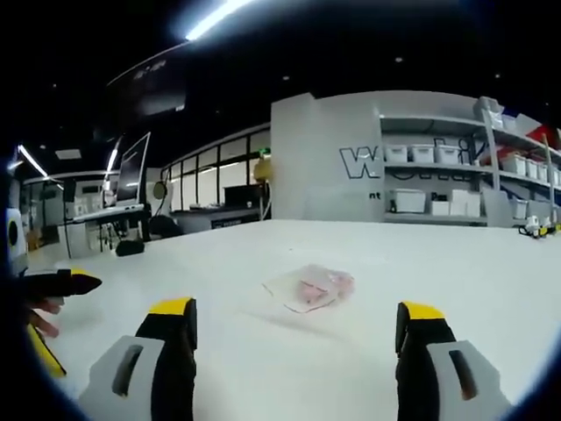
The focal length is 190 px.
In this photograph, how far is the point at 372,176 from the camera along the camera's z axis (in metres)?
2.387

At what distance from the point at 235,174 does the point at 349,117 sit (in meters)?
2.743

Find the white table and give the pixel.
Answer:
[456, 263]

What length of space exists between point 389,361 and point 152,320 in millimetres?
167

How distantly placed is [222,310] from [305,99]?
314.3cm

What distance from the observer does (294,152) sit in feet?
8.987

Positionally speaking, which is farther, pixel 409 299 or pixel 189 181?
pixel 189 181

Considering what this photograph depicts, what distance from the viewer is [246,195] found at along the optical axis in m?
2.998

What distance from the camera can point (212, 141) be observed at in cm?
407.4

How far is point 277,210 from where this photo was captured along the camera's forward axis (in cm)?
295.3

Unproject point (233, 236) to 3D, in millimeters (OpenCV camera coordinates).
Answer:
(-205, 61, 644)

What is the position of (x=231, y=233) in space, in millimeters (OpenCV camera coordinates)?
(-231, 56, 704)

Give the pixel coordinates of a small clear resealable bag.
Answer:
(312,287)

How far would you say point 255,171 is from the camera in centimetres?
264.6

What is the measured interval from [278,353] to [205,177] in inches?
195.81

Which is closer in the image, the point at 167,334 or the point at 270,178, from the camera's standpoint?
the point at 167,334

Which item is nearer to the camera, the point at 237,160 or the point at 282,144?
the point at 282,144

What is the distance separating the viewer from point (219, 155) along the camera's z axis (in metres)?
4.193

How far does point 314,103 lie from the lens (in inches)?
101.49
